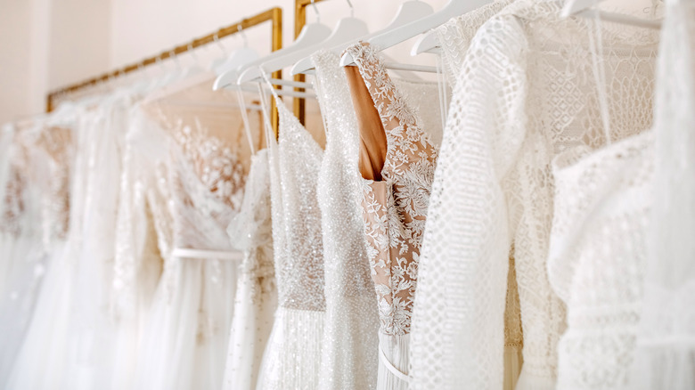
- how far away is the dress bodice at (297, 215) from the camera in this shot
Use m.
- 1.579 meters.
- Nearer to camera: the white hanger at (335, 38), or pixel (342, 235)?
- Pixel (342, 235).
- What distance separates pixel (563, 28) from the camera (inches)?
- 49.2 inches.
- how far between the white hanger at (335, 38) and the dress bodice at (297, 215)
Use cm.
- 38.3 centimeters.
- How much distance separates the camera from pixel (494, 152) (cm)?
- 119.2 centimeters.
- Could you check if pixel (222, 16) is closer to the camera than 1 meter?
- No.
